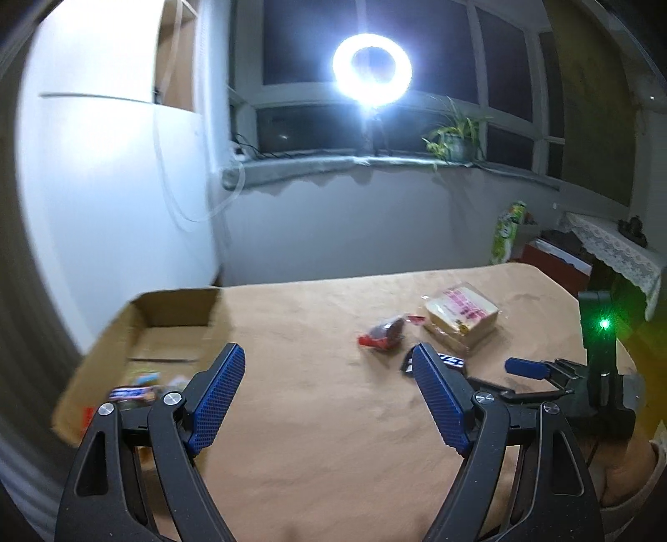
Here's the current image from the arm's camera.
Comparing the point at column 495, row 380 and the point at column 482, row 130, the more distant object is the point at column 482, row 130.
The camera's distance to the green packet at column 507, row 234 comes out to 87 cm.
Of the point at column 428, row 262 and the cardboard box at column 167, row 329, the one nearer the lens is the cardboard box at column 167, row 329.
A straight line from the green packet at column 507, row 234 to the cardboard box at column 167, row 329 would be 115 cm long.
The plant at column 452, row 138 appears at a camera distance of 73 cm.
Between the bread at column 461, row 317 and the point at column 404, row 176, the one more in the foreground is the bread at column 461, row 317.
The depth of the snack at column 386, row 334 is 29 cm.
